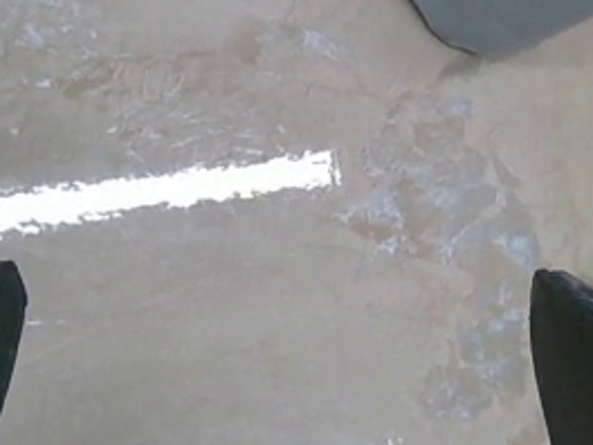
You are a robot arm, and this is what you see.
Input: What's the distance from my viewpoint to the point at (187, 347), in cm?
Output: 33.9
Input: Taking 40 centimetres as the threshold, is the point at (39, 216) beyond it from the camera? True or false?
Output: False.
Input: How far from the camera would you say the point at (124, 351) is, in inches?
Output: 12.9
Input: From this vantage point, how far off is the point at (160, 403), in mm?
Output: 332
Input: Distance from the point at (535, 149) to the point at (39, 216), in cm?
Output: 23.8
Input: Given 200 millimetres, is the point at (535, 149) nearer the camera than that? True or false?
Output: False.
